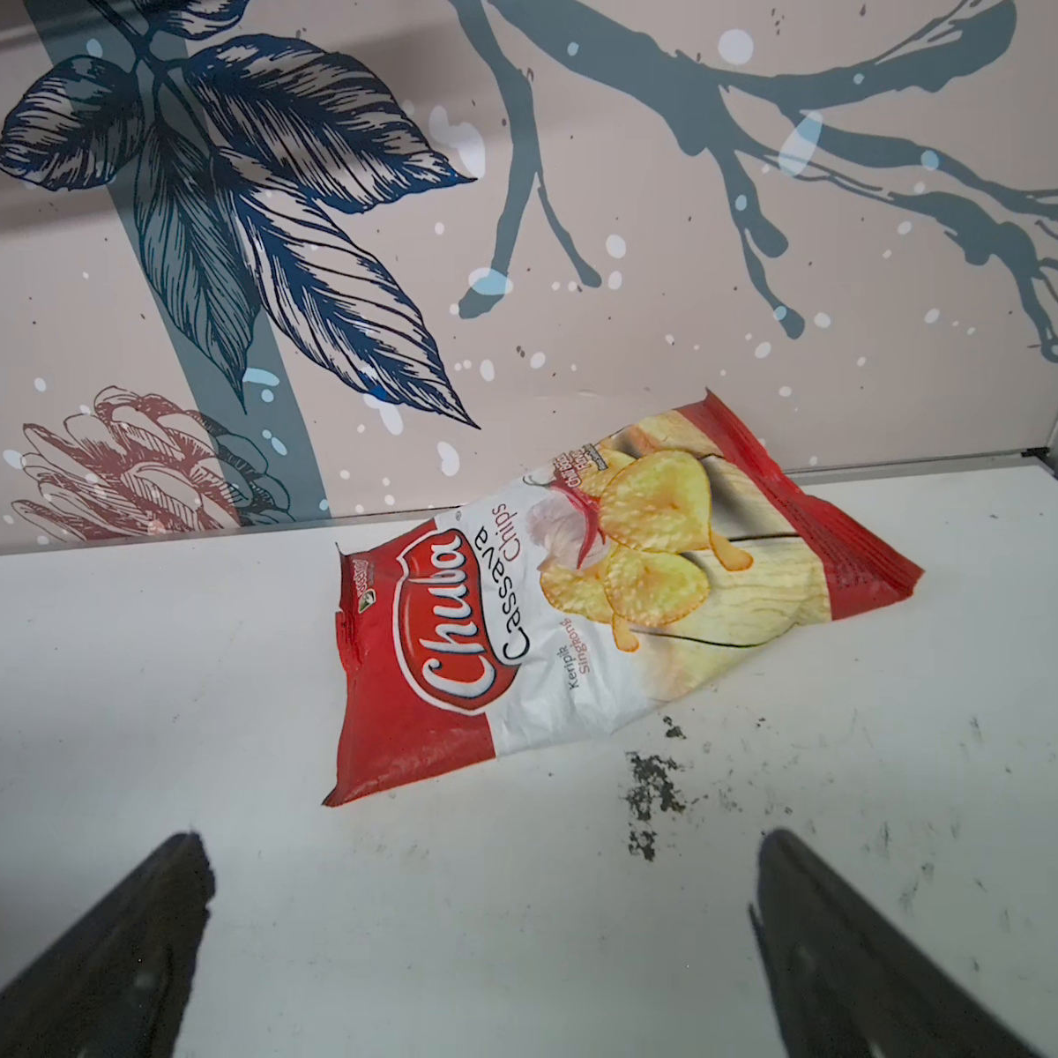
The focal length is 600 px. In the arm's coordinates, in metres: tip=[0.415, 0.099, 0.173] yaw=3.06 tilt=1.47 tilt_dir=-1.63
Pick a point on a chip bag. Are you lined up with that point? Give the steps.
Chip bag: pixel (569, 600)
Where the gripper would land if lowered straight down: below the picture
Error right in the picture ~ 0.030 m
Error up in the picture ~ 0.176 m
Picture right, in the arm's axes = (cos(yaw), sin(yaw)) = (cos(3.06), sin(3.06)) = (-0.997, 0.082)
Picture up, in the arm's axes = (-sin(yaw), cos(yaw)) = (-0.082, -0.997)
Move = error right * picture right + error up * picture up = 0.030 * (-0.997, 0.082) + 0.176 * (-0.082, -0.997) = (-0.044, -0.173) m
Goal = tip + move = (0.415, 0.099) + (-0.044, -0.173) = (0.371, -0.074) m
Distance to move = sqrt((-0.044)**2 + (-0.173)**2) = 0.179 m
Lined up (within 0.02 m)? 0.179 >= 0.02, so no
